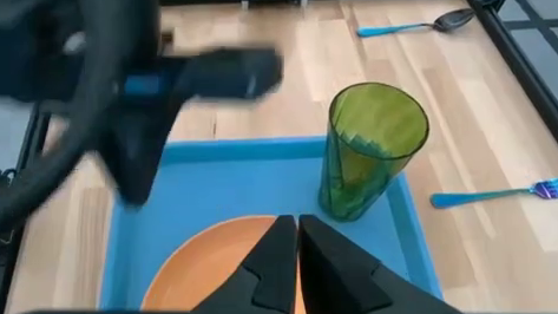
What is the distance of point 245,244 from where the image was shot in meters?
0.44

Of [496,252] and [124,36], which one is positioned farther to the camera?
[496,252]

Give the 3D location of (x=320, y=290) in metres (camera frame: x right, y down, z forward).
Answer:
(0.008, 0.028, 0.079)

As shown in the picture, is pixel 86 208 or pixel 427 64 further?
pixel 427 64

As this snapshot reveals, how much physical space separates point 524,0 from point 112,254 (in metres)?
2.49

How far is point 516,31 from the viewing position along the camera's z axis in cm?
201.6

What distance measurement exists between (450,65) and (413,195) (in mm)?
264

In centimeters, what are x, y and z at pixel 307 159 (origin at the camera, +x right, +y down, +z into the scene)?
(3.7, 0.4, 51.7)

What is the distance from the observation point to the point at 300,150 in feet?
1.68

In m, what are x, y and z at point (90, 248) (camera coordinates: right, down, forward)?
(-0.218, 0.106, 0.425)

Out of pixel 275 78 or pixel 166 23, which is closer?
pixel 275 78

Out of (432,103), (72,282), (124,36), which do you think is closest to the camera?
(124,36)

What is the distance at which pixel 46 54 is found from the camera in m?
0.15

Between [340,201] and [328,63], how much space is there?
0.28m

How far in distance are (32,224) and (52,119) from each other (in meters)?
0.17

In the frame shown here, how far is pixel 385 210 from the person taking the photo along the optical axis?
48.4cm

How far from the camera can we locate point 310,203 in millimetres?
479

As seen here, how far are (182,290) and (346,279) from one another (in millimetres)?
364

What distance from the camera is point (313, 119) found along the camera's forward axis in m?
0.56

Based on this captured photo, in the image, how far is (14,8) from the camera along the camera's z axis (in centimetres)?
13.4

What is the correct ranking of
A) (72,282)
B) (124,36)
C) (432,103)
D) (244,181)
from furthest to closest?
(432,103)
(244,181)
(72,282)
(124,36)

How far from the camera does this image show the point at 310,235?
3.58 inches

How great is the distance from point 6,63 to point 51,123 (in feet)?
1.45
